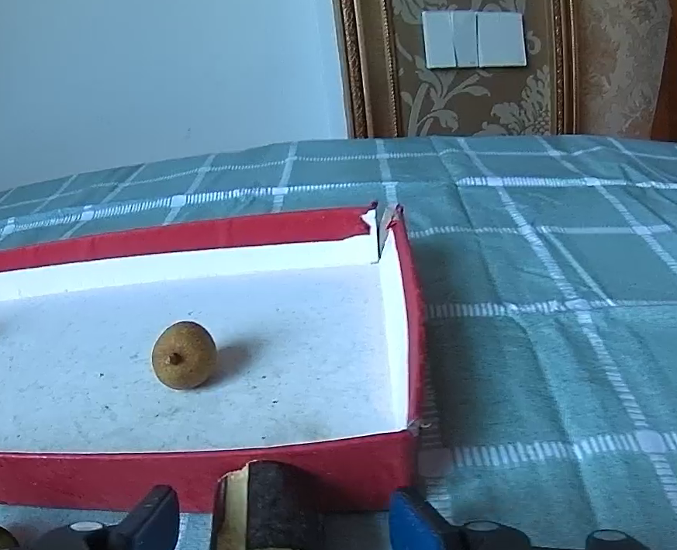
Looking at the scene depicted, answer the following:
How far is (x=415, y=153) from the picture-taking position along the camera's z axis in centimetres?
57.4

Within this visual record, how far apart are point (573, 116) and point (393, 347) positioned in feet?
2.742

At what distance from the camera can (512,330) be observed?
0.274m

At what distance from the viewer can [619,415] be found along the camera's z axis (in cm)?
21.2

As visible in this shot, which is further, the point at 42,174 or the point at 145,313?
the point at 42,174

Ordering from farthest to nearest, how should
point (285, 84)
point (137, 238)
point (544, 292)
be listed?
point (285, 84) > point (137, 238) > point (544, 292)

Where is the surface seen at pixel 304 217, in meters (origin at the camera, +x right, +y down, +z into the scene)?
(-0.019, -0.033, 0.336)

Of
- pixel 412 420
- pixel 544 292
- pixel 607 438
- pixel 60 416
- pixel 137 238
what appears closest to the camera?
pixel 412 420

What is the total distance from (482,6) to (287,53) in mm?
314

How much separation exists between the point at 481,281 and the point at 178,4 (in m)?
0.699

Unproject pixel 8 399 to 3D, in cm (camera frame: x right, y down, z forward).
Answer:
(-16.1, 5.7, 24.7)

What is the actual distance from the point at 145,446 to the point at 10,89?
0.788m

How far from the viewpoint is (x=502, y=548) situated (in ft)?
0.270

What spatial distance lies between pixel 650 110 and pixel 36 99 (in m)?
1.113

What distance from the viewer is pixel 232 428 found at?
22.3cm

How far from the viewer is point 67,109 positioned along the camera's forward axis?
0.807 m

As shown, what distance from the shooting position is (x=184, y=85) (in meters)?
0.842

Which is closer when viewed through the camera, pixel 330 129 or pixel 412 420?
pixel 412 420

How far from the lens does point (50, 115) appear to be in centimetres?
80.2

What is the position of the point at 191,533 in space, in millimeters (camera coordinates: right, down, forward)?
(-49, 86, 175)

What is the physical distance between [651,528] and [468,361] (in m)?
0.114

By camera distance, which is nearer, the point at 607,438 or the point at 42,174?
the point at 607,438

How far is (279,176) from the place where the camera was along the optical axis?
0.533 m
